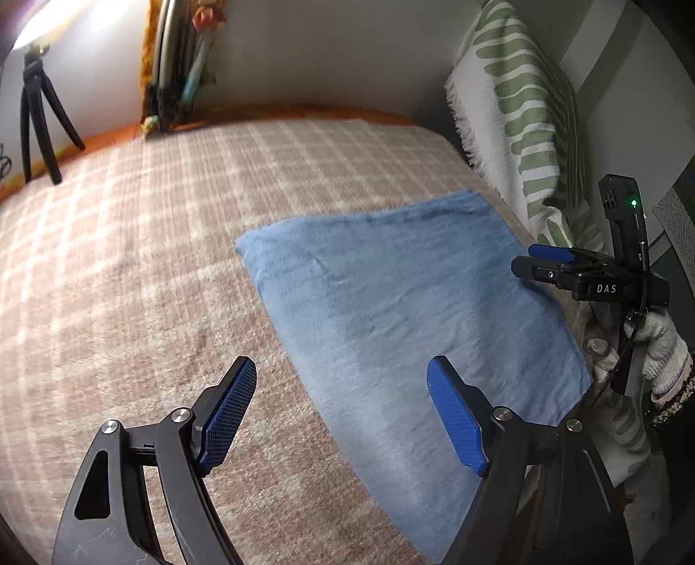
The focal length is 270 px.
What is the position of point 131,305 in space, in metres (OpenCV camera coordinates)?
(-0.152, 0.017, 0.149)

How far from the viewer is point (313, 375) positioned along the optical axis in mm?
149

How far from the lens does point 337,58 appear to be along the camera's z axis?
1.025 ft

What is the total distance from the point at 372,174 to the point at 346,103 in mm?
176

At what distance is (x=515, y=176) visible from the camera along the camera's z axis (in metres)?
0.423

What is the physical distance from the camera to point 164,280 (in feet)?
0.555

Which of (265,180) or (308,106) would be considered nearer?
(265,180)

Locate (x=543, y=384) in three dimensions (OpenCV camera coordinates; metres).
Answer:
(0.158, 0.081, 0.167)

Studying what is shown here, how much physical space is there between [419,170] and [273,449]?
1.308 feet

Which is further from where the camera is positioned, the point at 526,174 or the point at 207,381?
the point at 526,174

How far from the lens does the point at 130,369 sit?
125 millimetres

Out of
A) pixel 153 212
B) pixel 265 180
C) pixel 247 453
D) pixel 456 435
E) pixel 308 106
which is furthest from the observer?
pixel 308 106

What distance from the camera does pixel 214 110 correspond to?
302mm

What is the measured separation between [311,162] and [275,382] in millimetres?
264

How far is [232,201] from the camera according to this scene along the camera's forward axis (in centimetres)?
23.7

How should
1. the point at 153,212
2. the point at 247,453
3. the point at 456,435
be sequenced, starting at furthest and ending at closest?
the point at 153,212 → the point at 247,453 → the point at 456,435

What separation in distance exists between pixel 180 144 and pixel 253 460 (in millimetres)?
351

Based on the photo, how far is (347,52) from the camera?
0.308 meters

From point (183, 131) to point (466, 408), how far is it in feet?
1.358

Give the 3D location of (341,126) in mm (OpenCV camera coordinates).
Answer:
(-8, -254, 397)

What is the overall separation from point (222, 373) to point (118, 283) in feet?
0.367

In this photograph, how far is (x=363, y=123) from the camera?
0.425m

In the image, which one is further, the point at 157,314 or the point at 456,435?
the point at 157,314
